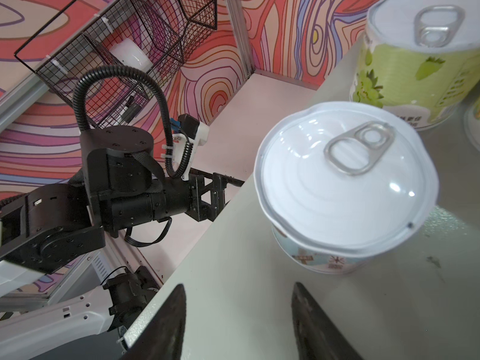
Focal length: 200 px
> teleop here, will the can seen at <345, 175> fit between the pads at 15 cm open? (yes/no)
yes
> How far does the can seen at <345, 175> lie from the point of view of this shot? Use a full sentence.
From the viewpoint of this photo, the can seen at <345, 175> is 9.4 cm away.
